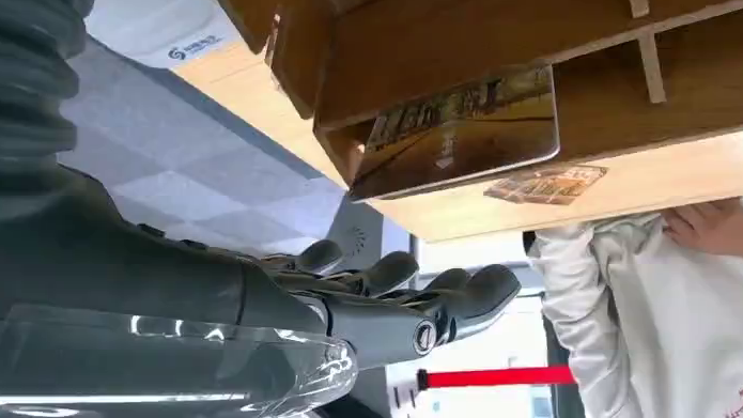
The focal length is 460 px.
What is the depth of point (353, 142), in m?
0.171
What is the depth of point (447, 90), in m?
0.135
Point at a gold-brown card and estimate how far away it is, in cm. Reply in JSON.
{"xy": [460, 127], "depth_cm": 12.1}
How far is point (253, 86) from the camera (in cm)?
33.3
